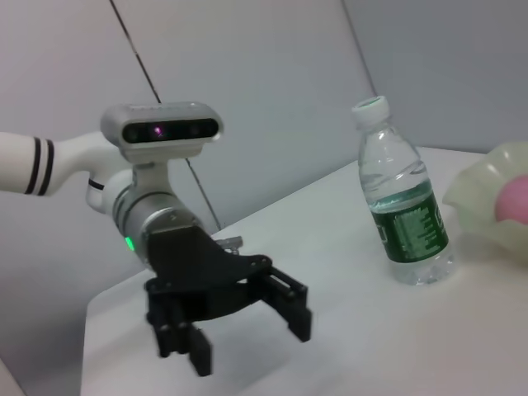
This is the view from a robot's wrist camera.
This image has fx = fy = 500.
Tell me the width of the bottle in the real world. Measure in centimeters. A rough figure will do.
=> 6
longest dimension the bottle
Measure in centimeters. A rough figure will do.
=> 18
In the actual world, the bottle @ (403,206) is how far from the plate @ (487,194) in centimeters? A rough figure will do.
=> 13
